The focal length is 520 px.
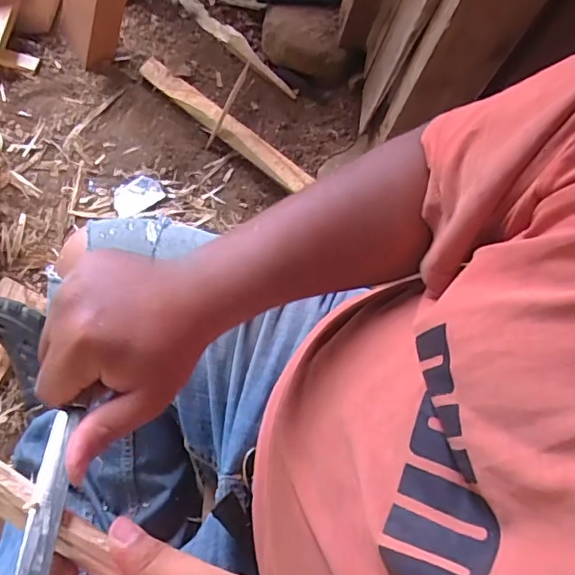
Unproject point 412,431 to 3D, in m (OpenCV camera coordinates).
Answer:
(0.073, 0.087, 0.330)

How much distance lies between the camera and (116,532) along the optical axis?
27.9 centimetres

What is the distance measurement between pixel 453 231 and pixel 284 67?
2.411ft

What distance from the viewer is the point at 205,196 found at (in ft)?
2.98

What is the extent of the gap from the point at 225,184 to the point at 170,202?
0.10 m

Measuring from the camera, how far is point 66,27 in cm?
95.3

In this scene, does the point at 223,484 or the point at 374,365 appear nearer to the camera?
the point at 374,365

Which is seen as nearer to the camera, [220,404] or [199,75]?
[220,404]

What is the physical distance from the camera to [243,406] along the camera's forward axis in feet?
1.63

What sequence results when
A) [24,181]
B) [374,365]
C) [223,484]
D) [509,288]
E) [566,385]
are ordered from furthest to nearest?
[24,181] > [223,484] > [374,365] > [509,288] > [566,385]

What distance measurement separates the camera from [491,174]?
0.33m

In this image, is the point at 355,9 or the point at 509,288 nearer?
the point at 509,288

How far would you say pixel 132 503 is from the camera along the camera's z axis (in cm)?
57.0

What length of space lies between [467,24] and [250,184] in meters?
0.42

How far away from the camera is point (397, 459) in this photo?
326mm

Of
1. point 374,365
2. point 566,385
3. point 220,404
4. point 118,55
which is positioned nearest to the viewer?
point 566,385

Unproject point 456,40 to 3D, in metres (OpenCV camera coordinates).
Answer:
(0.193, -0.291, 0.634)

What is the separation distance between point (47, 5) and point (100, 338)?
0.97m

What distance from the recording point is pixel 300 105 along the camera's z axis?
983 mm

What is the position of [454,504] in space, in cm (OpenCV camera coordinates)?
(8.8, 11.8, 30.0)

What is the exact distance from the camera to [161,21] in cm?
104.0

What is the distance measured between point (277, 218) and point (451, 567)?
0.23m

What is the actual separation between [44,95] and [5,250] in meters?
0.33
